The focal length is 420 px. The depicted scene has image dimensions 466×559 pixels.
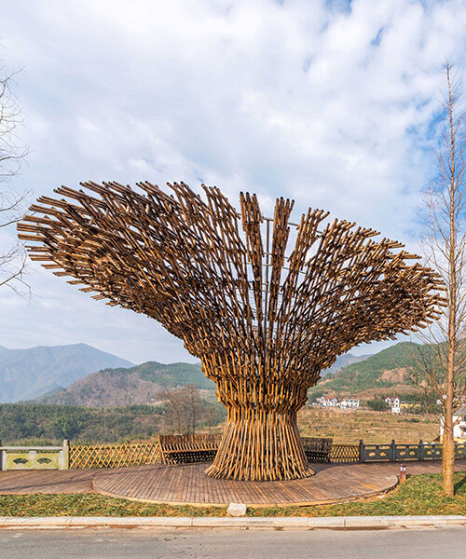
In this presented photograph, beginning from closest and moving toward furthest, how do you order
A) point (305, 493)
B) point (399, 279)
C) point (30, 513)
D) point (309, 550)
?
1. point (309, 550)
2. point (30, 513)
3. point (305, 493)
4. point (399, 279)

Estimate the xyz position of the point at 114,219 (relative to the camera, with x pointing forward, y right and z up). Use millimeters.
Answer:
(9000, -2550, 1290)

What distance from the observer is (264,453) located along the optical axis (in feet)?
34.9

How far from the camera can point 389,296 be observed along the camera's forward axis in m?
12.0

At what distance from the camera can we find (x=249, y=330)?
10.5 meters

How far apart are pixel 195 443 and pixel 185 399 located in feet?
125

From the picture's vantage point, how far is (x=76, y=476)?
36.3 feet

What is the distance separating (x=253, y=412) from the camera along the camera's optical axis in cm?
1081

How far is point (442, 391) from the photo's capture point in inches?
394

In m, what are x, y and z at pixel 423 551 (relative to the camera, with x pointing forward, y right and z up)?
(6.46, 2.93, -4.18)

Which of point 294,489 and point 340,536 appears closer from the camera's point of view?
point 340,536

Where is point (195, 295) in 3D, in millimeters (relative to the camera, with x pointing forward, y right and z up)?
(10203, -918, -397)

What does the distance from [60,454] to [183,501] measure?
521 cm

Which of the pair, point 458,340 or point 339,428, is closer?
point 458,340

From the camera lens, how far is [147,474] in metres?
11.0

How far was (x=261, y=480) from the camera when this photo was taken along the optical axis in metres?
10.4

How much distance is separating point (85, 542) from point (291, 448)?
19.3ft

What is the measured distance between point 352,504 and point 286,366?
340 centimetres

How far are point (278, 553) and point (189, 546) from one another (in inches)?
54.3

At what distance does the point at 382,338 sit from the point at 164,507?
10.3m

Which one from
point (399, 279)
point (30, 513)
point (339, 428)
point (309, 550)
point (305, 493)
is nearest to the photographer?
point (309, 550)

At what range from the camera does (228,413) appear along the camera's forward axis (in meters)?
11.2

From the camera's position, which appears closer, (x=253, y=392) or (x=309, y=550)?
(x=309, y=550)
